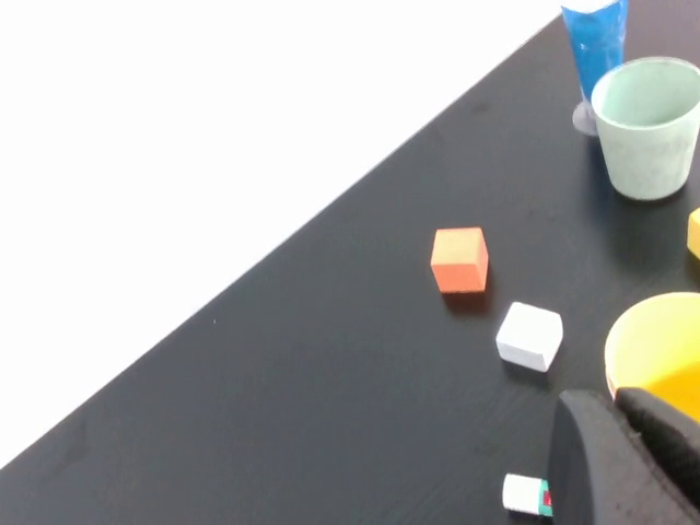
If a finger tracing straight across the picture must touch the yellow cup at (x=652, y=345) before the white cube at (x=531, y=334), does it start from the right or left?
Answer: right
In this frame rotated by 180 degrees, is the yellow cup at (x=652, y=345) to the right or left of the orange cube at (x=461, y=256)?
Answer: left
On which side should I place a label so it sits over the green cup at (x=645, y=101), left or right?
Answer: right
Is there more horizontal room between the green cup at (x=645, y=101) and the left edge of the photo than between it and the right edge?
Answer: yes
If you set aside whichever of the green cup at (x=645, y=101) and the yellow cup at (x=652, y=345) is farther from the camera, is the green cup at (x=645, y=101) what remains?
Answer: no
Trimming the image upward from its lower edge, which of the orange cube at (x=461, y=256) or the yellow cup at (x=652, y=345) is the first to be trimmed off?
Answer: the yellow cup
